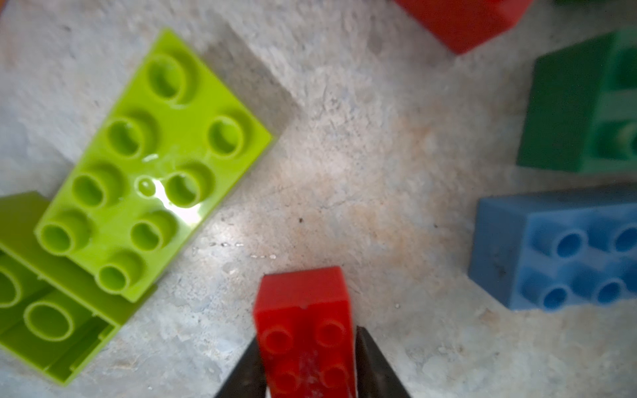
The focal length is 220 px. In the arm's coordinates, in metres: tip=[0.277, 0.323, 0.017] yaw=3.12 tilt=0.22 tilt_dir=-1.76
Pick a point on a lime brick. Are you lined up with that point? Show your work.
Lime brick: at (151, 165)
Going straight down, the gripper lands at: (311, 336)
Gap right in the picture ~ -0.043 m
Gap up in the picture ~ 0.068 m
Picture right, in the arm's axes = (cos(yaw), sin(yaw)) = (cos(3.12), sin(3.12)) = (-1.000, 0.022)
Picture up, in the arm's axes = (-sin(yaw), cos(yaw)) = (-0.022, -1.000)
Move = gap right * picture right + gap up * picture up = -0.043 * (-1.000, 0.022) + 0.068 * (-0.022, -1.000) = (0.042, -0.069) m
New position = tip + move = (0.277, 0.323) + (0.042, -0.069) = (0.319, 0.254) m
Length of the move = sqrt(0.042**2 + (-0.069)**2) = 0.081 m
Lined up (within 0.02 m)? 0.081 >= 0.02, so no
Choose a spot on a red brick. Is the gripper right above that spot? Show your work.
Red brick: at (301, 302)
Going straight down, the gripper lands at: (311, 336)
Gap right in the picture ~ -0.005 m
Gap up in the picture ~ 0.028 m
Picture right, in the arm's axes = (cos(yaw), sin(yaw)) = (cos(3.12), sin(3.12)) = (-1.000, 0.022)
Picture up, in the arm's axes = (-sin(yaw), cos(yaw)) = (-0.022, -1.000)
Move = gap right * picture right + gap up * picture up = -0.005 * (-1.000, 0.022) + 0.028 * (-0.022, -1.000) = (0.004, -0.028) m
New position = tip + move = (0.277, 0.323) + (0.004, -0.028) = (0.281, 0.295) m
Length of the move = sqrt(0.004**2 + (-0.028)**2) = 0.028 m
Lined up (within 0.02 m)? 0.028 >= 0.02, so no
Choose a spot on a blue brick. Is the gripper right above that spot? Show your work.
Blue brick: at (558, 248)
Going straight down, the gripper lands at: (311, 336)
Gap right in the picture ~ 0.074 m
Gap up in the picture ~ 0.046 m
Picture right, in the arm's axes = (cos(yaw), sin(yaw)) = (cos(3.12), sin(3.12)) = (-1.000, 0.022)
Picture up, in the arm's axes = (-sin(yaw), cos(yaw)) = (-0.022, -1.000)
Move = gap right * picture right + gap up * picture up = 0.074 * (-1.000, 0.022) + 0.046 * (-0.022, -1.000) = (-0.075, -0.044) m
New position = tip + move = (0.277, 0.323) + (-0.075, -0.044) = (0.202, 0.279) m
Length of the move = sqrt((-0.075)**2 + (-0.044)**2) = 0.087 m
Lined up (within 0.02 m)? 0.087 >= 0.02, so no
